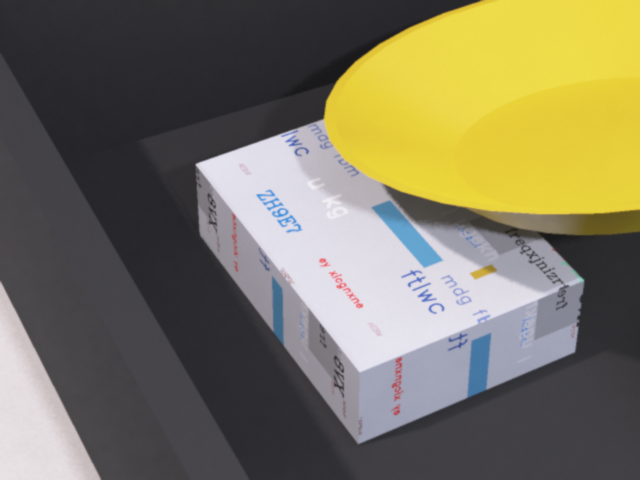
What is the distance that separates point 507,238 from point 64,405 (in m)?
0.129

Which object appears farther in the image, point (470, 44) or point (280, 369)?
point (470, 44)

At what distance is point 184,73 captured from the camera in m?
0.576

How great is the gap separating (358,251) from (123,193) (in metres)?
0.095

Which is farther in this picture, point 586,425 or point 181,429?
point 586,425

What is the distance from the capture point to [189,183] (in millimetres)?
570

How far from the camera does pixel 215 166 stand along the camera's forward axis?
531mm

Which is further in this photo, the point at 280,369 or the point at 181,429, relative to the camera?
the point at 280,369

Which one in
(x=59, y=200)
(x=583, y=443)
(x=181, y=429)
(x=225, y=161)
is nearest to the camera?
(x=181, y=429)

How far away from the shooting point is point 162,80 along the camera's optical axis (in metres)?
0.574

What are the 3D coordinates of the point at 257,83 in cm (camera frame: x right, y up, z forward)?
(-2.0, 5.0, 59.2)

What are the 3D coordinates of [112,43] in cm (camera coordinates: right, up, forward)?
(-6.2, 5.9, 55.7)

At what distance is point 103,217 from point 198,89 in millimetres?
54

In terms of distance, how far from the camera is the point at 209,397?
0.504 m

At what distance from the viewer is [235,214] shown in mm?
517

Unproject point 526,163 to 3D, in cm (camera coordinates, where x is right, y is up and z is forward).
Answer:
(5.7, 2.1, 51.3)

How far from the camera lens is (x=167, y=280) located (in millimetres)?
538

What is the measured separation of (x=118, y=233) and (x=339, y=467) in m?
0.112

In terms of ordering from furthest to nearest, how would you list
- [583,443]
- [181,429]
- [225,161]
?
1. [225,161]
2. [583,443]
3. [181,429]

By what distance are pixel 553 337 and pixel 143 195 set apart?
0.137 meters

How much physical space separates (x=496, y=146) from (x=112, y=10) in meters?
0.121

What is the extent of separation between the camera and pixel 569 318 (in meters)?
0.504

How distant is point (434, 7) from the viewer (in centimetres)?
60.5
